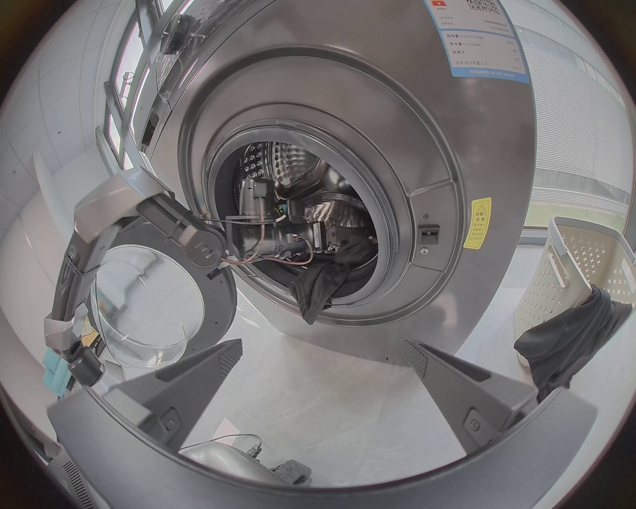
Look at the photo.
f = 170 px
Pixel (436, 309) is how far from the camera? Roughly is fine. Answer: 21 cm
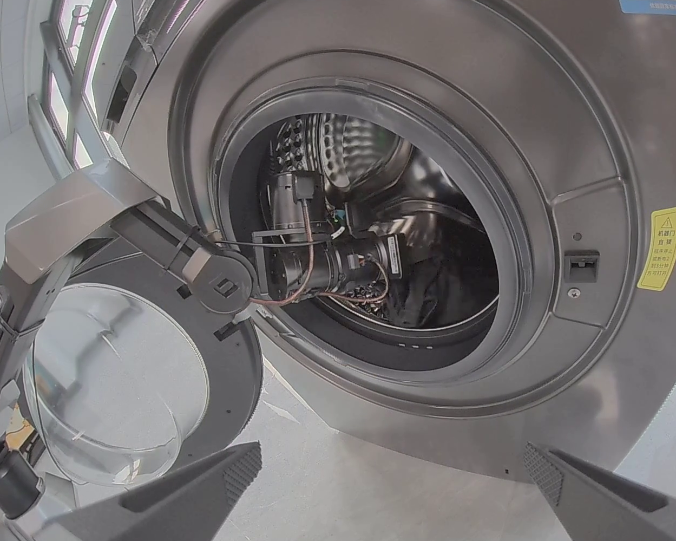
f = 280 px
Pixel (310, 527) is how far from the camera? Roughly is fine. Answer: 45 cm
